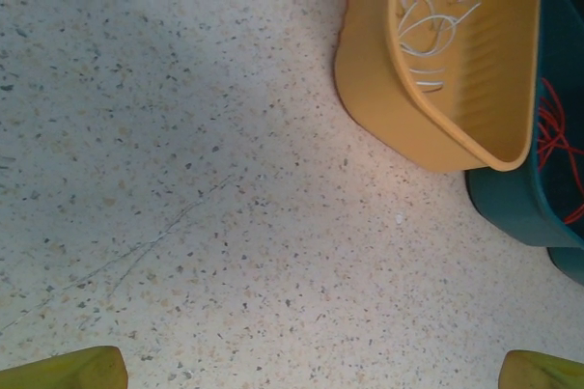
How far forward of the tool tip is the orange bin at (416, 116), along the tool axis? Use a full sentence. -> Looking down the gripper's axis, the fingertips are behind the orange bin at (416, 116) by 16.7cm.
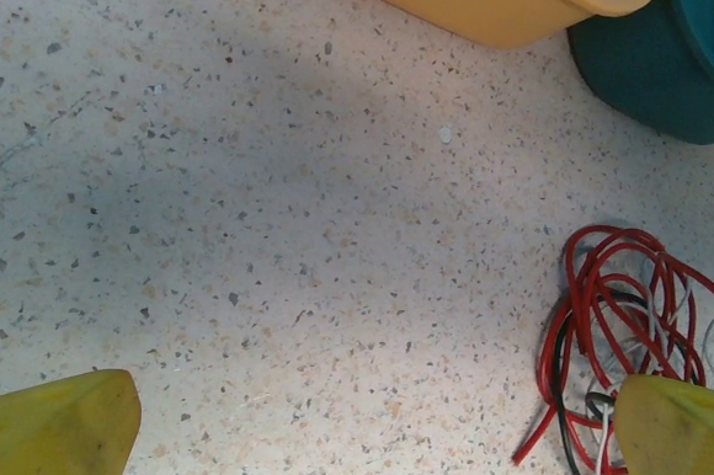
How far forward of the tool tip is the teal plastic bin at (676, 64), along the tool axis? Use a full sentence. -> Looking down the gripper's axis, the fingertips are behind the teal plastic bin at (676, 64) by 16.3cm.
